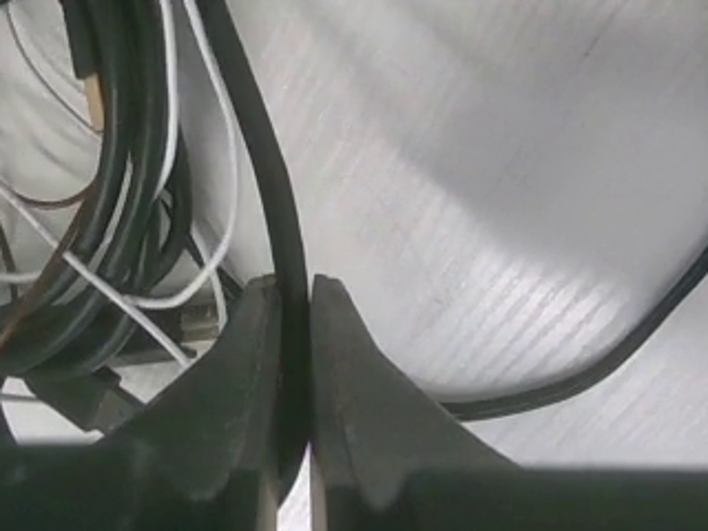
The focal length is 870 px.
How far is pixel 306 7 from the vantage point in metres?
0.192

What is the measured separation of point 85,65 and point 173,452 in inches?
5.00

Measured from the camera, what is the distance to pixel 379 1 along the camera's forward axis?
186 millimetres

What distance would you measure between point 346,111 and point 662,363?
0.289 ft

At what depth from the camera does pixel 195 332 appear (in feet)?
0.685

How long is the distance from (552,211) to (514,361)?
0.121 ft

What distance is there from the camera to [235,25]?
0.199 metres

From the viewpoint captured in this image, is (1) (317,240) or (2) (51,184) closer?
(1) (317,240)

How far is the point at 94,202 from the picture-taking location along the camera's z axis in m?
0.183

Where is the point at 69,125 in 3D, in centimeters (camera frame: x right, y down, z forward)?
(-7.6, -3.8, 22.5)

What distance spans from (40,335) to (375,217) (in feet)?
0.275

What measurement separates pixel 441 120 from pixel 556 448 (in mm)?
80

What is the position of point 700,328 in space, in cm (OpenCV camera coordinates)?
(7.1, 1.2, 18.6)

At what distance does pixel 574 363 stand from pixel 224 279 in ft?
0.275

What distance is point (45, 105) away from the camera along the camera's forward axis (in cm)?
22.5

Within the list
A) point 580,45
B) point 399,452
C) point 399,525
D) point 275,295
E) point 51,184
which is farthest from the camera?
point 51,184

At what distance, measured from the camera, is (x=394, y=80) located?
19.1 centimetres

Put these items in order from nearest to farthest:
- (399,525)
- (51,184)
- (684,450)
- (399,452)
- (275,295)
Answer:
(399,525)
(399,452)
(275,295)
(684,450)
(51,184)

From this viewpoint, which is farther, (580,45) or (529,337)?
(529,337)

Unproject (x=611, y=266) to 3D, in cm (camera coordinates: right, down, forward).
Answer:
(5.4, 0.0, 18.8)

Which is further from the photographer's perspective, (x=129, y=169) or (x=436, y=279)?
(x=436, y=279)

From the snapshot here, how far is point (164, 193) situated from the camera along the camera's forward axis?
0.199 metres

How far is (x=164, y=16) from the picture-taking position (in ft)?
0.554
